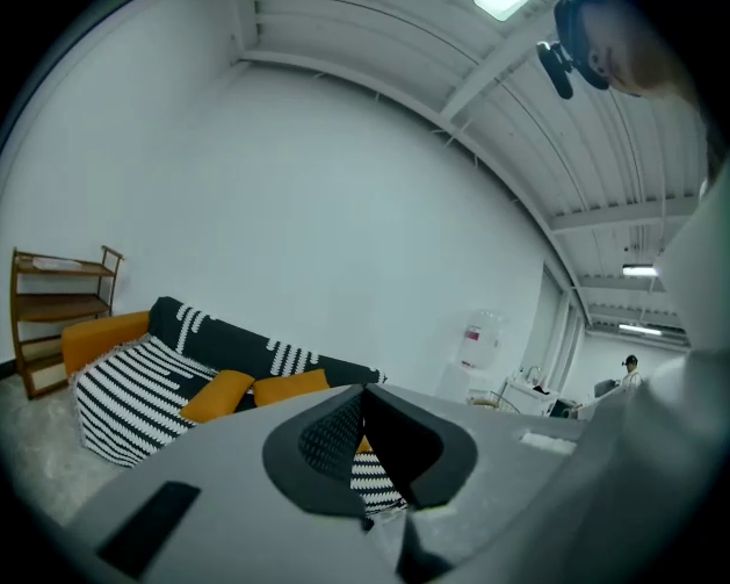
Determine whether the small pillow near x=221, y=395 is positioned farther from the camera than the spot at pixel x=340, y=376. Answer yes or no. no
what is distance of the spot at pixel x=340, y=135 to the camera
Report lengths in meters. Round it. about 1.09 m
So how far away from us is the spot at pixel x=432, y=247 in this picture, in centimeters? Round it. about 130 cm
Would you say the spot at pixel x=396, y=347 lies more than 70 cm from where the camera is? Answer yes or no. yes
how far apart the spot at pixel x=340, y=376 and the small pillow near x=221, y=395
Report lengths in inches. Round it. about 26 in
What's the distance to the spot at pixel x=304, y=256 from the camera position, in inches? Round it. about 41 in
